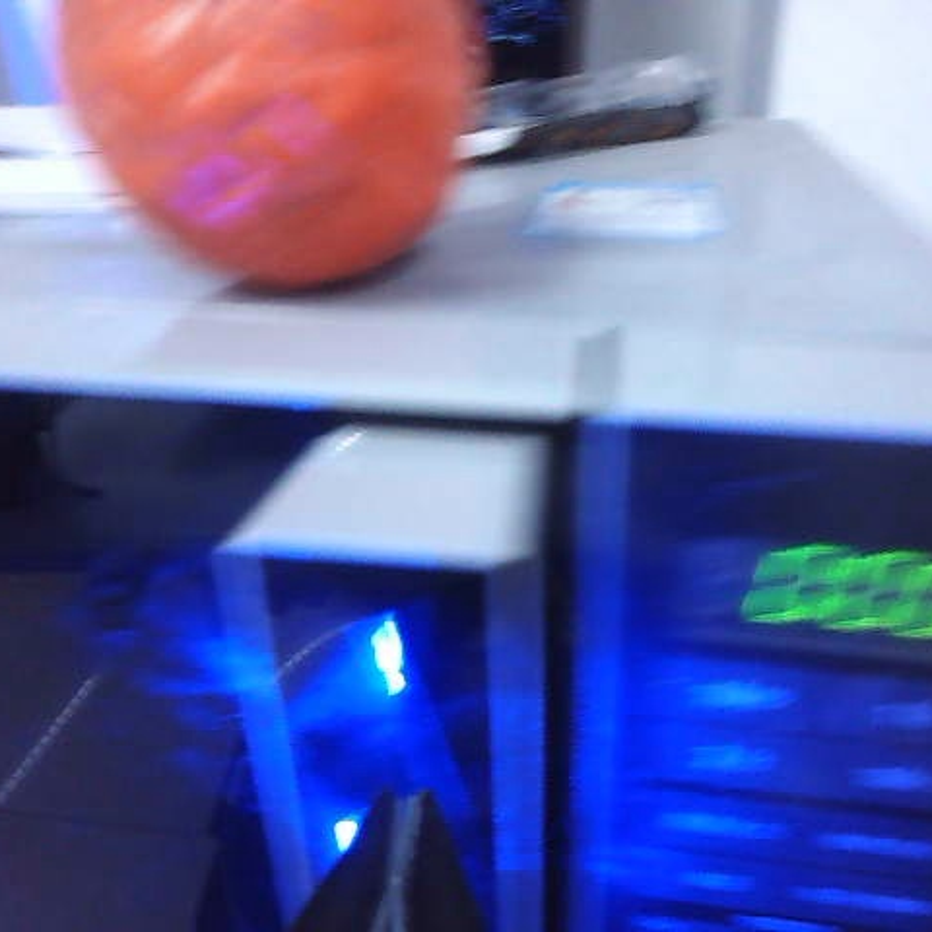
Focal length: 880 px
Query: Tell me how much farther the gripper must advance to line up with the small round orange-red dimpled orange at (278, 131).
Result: 8 centimetres.
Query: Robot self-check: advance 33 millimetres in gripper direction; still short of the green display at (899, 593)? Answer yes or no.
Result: Yes.
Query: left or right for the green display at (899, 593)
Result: Right.
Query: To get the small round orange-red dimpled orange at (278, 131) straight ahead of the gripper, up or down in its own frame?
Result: Up.
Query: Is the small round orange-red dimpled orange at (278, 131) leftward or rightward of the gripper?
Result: Left.
